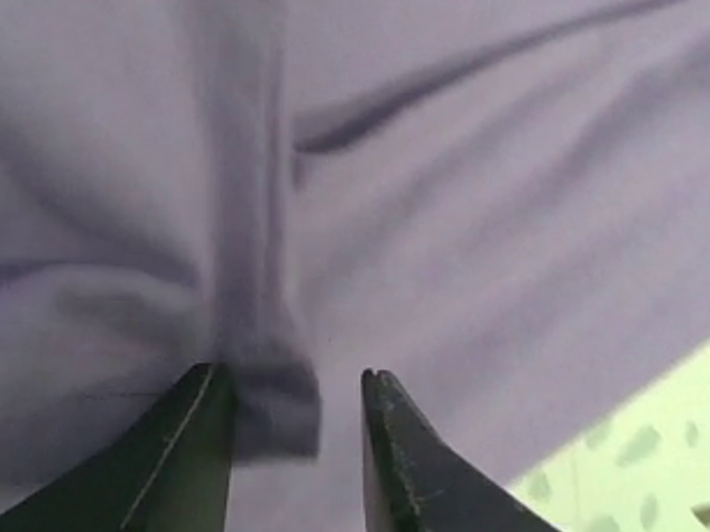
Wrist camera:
Looking at this photo, what's the depth of pixel (x=160, y=308)? 14.7 cm
distance camera pixel (x=348, y=278) 17.0 cm
Which is closer: pixel (x=500, y=500), pixel (x=93, y=26)? Pixel (x=500, y=500)
Which is the far one, pixel (x=86, y=223) or pixel (x=308, y=324)? Pixel (x=308, y=324)
